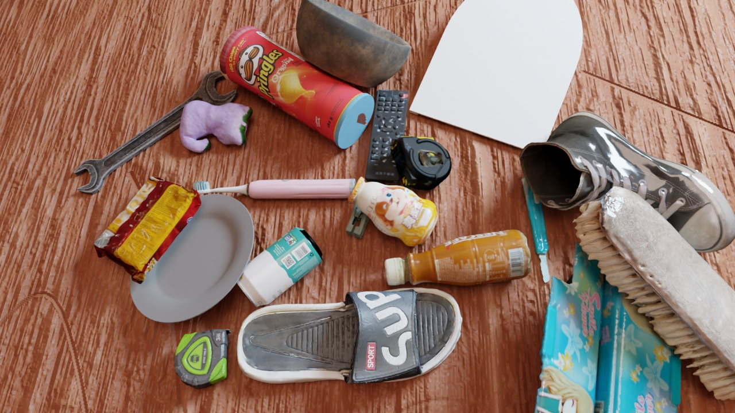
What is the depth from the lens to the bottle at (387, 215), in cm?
65.0
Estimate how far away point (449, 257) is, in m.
0.597
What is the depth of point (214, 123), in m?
0.732
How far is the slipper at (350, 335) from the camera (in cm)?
60.0
